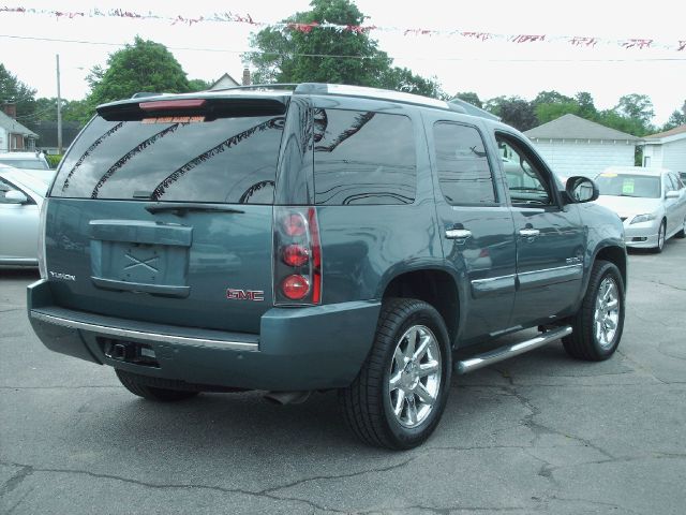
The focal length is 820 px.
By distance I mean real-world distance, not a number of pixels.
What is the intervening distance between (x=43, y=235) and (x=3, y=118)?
8252cm

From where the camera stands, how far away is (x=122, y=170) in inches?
169

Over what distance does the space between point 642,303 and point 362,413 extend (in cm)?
644

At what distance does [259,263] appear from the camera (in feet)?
12.3

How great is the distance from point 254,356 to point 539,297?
8.36ft

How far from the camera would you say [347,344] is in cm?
390

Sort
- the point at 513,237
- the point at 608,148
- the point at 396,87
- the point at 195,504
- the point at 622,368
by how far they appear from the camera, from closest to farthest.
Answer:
the point at 195,504, the point at 513,237, the point at 622,368, the point at 608,148, the point at 396,87

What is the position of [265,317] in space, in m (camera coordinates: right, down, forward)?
(-0.35, 0.27, 3.70)

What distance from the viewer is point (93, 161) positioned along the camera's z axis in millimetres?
4469

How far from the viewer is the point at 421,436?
4.46m

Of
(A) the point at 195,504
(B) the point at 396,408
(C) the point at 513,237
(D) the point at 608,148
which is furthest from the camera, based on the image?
(D) the point at 608,148

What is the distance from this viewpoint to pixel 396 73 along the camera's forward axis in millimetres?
70188

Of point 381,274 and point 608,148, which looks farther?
point 608,148

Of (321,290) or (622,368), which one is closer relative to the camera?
(321,290)

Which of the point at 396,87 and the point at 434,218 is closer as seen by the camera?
the point at 434,218

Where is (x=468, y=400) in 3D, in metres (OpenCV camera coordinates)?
(0.83, 0.94, 5.41)

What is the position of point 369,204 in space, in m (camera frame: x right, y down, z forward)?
(0.13, -0.27, 4.11)

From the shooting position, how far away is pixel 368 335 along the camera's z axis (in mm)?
4000

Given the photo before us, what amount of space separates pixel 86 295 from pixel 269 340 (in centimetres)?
119

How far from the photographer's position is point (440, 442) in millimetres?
4566

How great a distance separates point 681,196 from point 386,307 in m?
14.9

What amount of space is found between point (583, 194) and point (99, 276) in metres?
3.76

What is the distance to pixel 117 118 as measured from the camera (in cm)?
454
